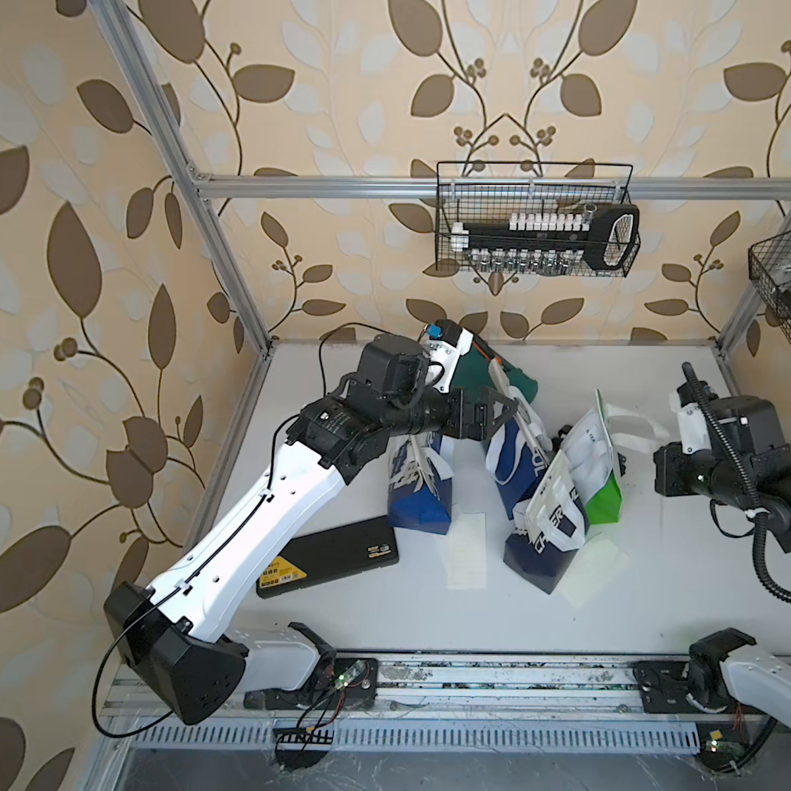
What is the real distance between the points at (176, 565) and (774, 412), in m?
0.593
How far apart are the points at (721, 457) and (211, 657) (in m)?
0.543
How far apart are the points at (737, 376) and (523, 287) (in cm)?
58.9
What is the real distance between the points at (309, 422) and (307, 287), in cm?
72.9
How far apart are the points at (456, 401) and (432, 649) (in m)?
0.460
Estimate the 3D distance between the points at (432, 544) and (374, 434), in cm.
47.2
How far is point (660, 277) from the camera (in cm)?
111.4
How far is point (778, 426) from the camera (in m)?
0.506
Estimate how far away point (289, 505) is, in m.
0.447
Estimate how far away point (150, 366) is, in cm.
85.4
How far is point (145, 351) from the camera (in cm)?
83.9
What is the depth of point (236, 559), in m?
0.420
